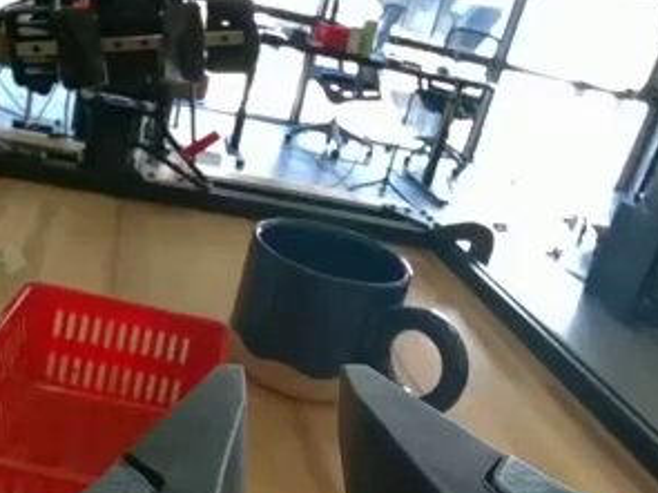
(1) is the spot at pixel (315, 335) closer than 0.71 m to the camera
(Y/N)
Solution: Y.
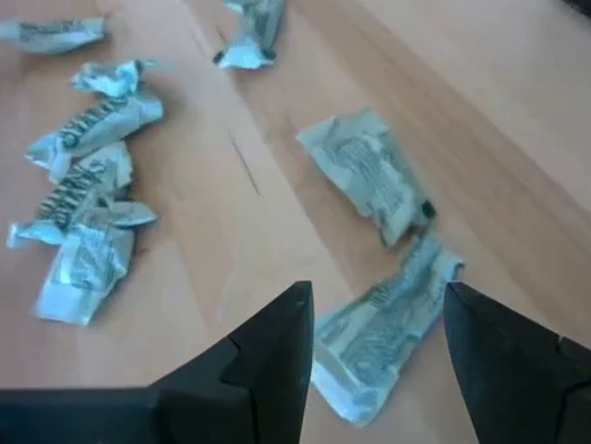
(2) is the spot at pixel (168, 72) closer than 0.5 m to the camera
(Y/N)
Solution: Y.
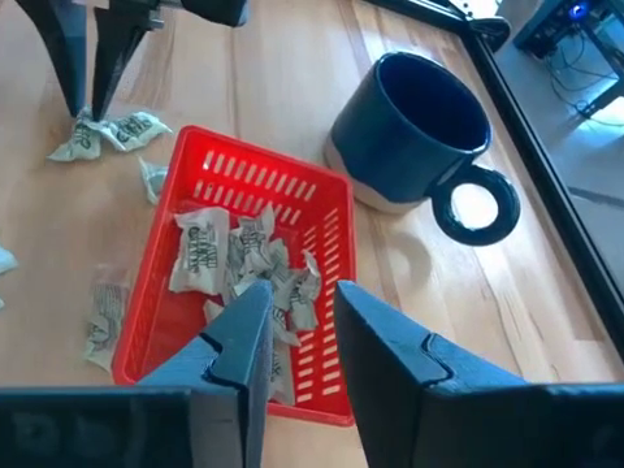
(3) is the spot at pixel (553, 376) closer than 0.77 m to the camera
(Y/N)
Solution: Y.
